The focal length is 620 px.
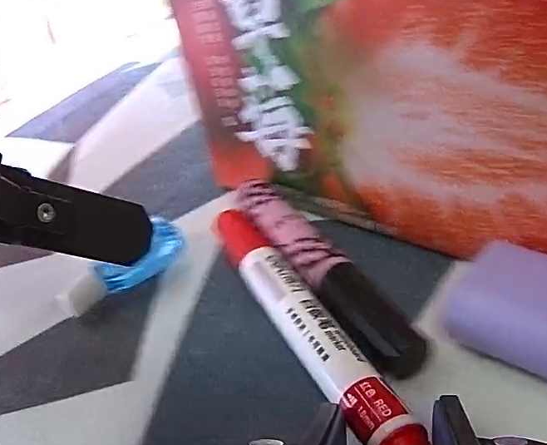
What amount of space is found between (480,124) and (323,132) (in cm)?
6.8

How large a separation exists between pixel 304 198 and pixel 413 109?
80 mm

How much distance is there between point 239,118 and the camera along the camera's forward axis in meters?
0.263

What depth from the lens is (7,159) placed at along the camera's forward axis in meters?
0.427

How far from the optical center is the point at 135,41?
0.601 metres

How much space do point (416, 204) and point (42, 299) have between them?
0.555 ft

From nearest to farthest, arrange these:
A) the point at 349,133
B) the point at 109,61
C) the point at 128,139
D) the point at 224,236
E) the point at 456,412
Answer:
the point at 456,412, the point at 349,133, the point at 224,236, the point at 128,139, the point at 109,61

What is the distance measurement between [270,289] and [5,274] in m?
0.163

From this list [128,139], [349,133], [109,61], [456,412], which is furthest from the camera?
[109,61]

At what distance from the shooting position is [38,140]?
0.438 meters

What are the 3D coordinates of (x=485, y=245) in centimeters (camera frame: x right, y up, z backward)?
(7.2, -0.8, -20.4)

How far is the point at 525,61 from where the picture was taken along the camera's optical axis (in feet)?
0.509

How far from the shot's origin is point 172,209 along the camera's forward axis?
30.2 cm

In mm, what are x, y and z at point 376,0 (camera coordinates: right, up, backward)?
(29, 68, -180)

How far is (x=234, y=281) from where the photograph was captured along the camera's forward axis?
0.799 ft

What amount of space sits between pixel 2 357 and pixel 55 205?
0.113 meters

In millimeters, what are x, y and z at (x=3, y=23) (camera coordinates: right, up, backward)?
(-395, 283, -801)

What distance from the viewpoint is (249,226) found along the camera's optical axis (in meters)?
0.243

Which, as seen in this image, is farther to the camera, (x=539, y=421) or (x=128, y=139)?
(x=128, y=139)

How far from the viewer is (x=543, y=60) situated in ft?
0.496

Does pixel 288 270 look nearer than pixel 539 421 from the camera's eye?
No

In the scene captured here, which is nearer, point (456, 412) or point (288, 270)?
point (456, 412)

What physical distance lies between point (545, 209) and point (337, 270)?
0.071 meters
